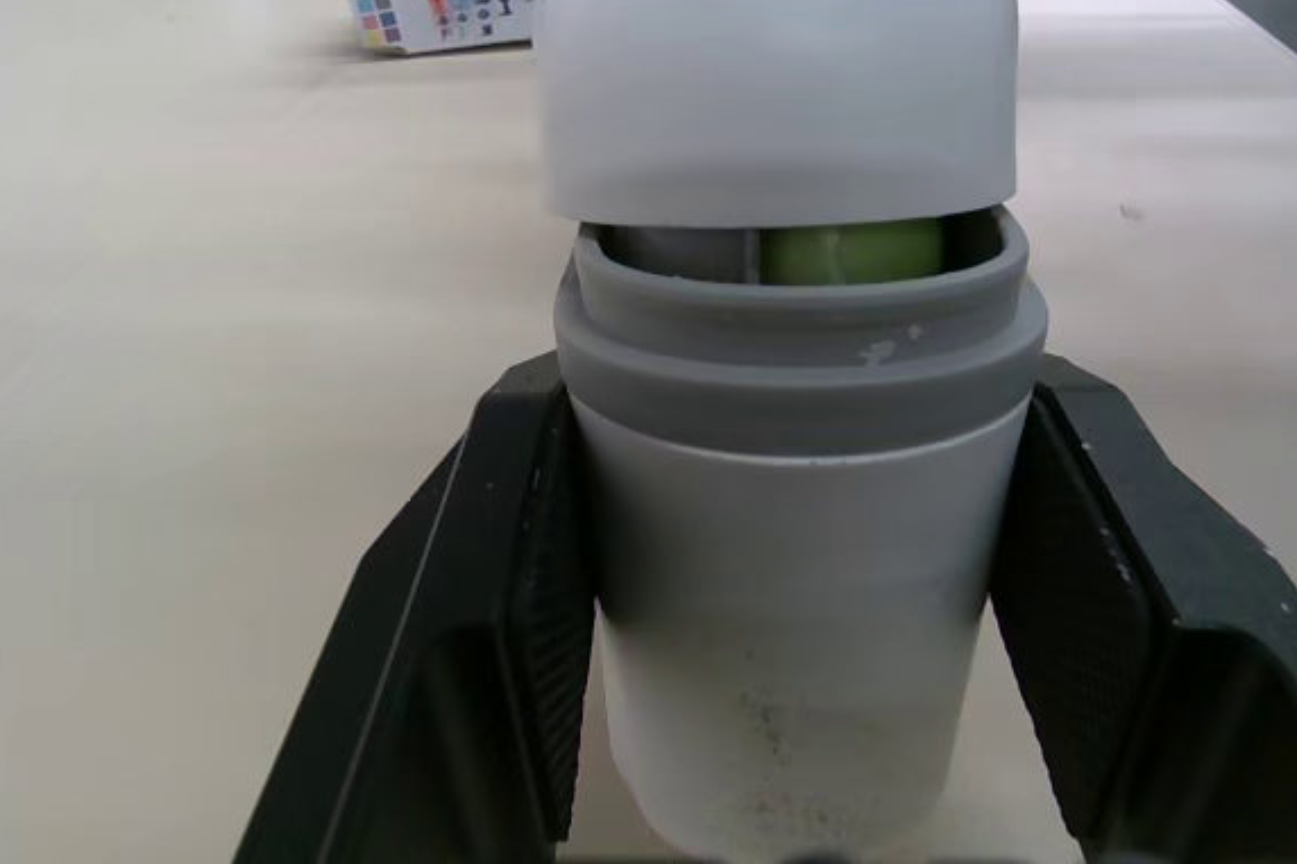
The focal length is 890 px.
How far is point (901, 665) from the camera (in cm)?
7.9
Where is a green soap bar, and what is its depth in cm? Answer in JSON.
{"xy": [885, 250], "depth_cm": 6.8}
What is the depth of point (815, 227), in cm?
6.6
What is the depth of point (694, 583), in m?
0.072
